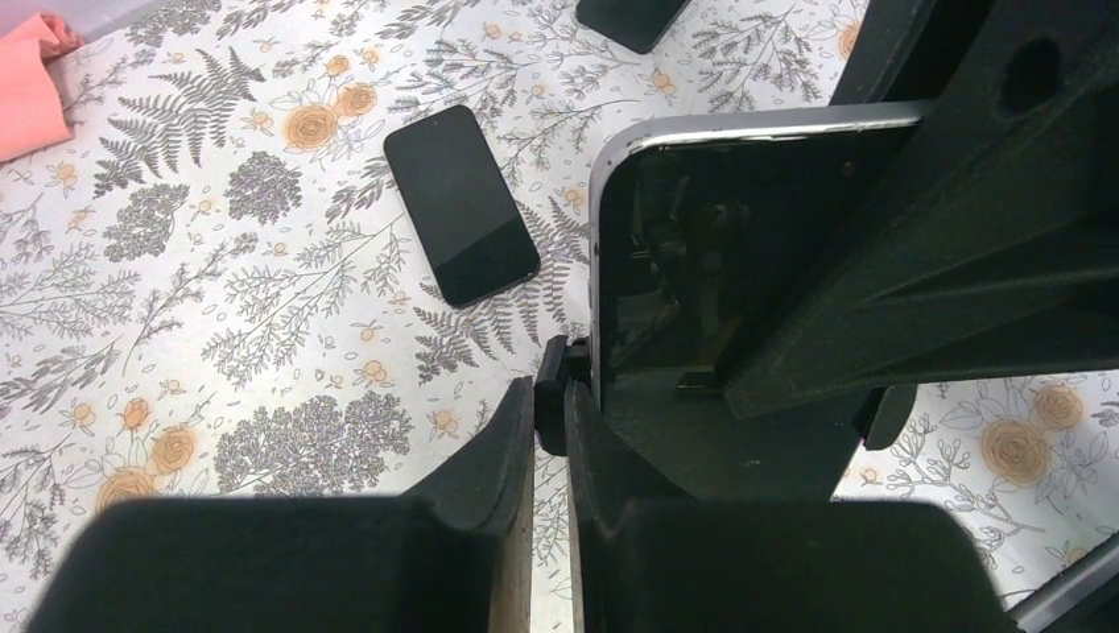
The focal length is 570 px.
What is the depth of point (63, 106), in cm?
45.2
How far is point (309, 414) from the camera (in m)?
0.373
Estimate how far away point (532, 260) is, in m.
0.387
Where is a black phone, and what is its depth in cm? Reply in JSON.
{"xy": [475, 240], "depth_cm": 39.3}
